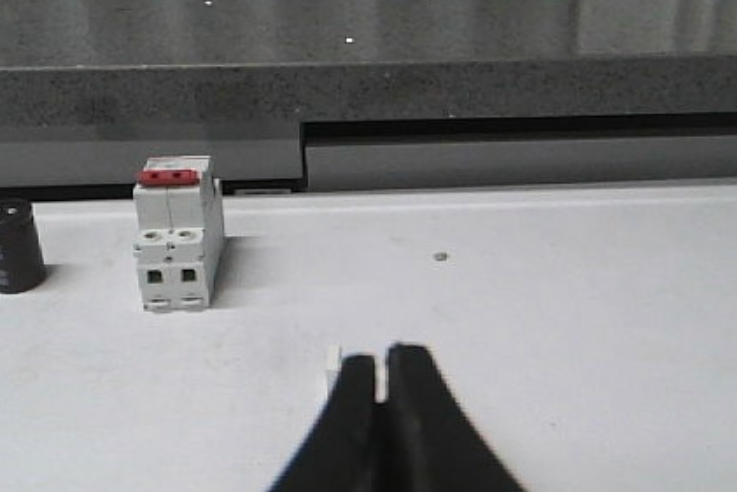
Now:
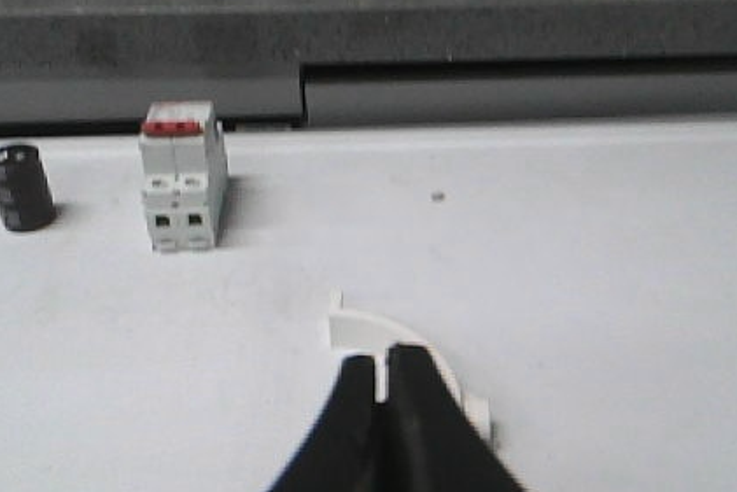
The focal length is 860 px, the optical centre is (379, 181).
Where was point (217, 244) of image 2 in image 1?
[212, 303]
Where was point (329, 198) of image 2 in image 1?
[329, 256]
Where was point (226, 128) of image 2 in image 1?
[225, 190]
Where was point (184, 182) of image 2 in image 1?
[179, 235]
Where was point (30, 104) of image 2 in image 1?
[26, 165]
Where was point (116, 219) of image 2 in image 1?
[108, 278]
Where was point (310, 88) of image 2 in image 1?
[311, 149]
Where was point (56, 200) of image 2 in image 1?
[47, 260]
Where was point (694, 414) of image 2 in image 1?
[717, 473]
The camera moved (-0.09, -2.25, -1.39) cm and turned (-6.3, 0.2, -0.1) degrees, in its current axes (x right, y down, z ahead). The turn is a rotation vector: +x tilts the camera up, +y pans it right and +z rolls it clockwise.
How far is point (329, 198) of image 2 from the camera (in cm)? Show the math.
Same point in image 1: (329, 256)
Lens distortion: small
Without the rotation = (329, 256) rotated by (6.3, -0.2, 0.1) degrees = (326, 161)
Shift in y = 161 - 198 = -37 px
Pixels from centre = 161 - 181 = -20 px
Depth = (focal length × move down - pixels from centre × move ahead) / shift = (860 × (-2.25) - (-20) × (-1.39)) / (-37) = (-1935 - 27.8) / (-37) = -1962.8 / (-37) = 53.0 cm
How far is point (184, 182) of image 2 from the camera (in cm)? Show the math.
Same point in image 1: (179, 235)
Lens distortion: small
Without the rotation = (179, 235) rotated by (6.3, -0.2, 0.1) degrees = (176, 140)
Shift in y = 140 - 182 = -42 px
Pixels from centre = 140 - 181 = -41 px
Depth = (focal length × move down - pixels from centre × move ahead) / shift = (860 × (-2.25) - (-41) × (-1.39)) / (-42) = (-1935 - 56.99) / (-42) = -1991.99 / (-42) = 47.4 cm
